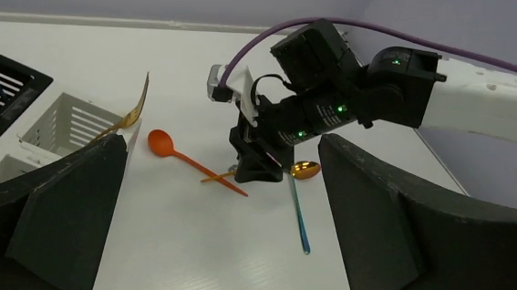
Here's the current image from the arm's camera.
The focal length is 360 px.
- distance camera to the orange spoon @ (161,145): 0.535 m
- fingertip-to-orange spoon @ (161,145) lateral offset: left 0.105 m
